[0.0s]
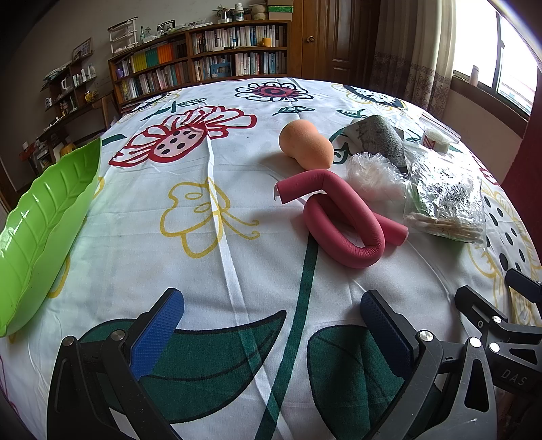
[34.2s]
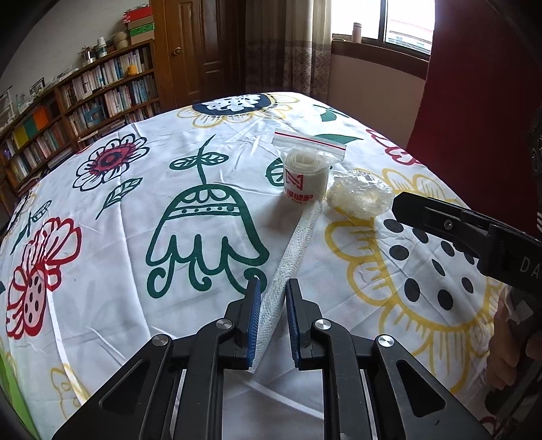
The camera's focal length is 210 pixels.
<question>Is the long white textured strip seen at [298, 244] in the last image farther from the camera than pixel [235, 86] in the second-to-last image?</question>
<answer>no</answer>
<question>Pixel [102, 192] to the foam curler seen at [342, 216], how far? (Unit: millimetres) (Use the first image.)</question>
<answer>235 millimetres</answer>
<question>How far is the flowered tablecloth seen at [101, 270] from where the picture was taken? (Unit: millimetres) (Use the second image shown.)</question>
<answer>130 millimetres</answer>
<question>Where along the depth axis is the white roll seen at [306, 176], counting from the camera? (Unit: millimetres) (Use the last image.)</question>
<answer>153 millimetres</answer>
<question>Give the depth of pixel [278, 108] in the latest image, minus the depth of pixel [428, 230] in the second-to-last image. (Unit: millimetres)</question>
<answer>215 millimetres</answer>
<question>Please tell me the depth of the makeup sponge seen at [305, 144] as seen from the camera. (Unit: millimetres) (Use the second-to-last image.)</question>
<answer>161 millimetres</answer>
